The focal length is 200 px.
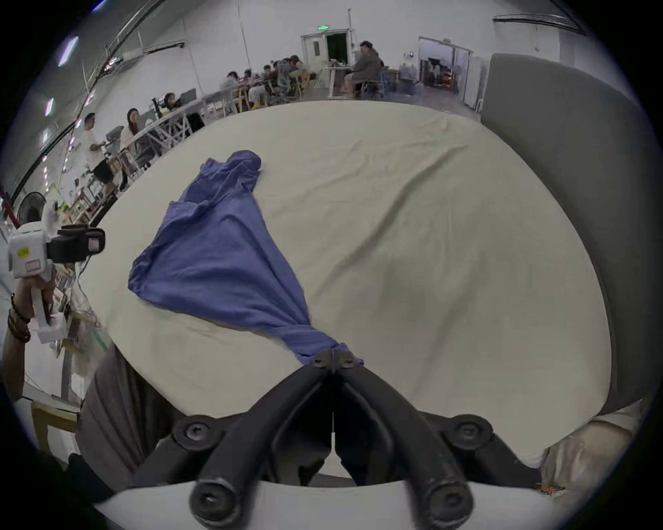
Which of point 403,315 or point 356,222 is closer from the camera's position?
point 403,315

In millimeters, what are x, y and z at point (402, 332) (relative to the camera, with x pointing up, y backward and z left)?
(-73, -197, -77)

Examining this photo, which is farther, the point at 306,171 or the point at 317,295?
the point at 306,171

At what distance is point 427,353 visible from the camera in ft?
0.59

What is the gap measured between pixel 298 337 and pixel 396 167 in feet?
1.28

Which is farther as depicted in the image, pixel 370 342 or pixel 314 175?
pixel 314 175

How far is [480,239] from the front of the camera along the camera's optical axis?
0.842 feet

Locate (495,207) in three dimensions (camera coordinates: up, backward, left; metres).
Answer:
(0.117, -0.299, -0.336)

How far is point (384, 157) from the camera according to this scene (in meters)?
0.41

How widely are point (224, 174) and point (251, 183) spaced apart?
2.82 inches

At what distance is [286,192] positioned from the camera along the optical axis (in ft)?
1.17

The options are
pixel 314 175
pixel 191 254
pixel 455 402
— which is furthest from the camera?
pixel 314 175

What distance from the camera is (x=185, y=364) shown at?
0.608ft

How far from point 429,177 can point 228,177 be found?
0.43 m

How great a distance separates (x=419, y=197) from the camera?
0.32 meters

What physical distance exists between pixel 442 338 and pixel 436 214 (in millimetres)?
204

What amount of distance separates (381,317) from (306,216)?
19.5 centimetres

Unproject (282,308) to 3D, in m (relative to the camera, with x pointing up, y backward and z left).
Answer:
(-0.050, -0.219, 0.056)

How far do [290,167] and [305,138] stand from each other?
206mm

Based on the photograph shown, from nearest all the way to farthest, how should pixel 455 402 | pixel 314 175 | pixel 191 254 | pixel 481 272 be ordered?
1. pixel 455 402
2. pixel 481 272
3. pixel 191 254
4. pixel 314 175

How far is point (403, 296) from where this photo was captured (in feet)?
0.72

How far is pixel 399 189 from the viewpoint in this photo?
33.4 centimetres

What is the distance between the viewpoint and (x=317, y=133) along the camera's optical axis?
0.55 m
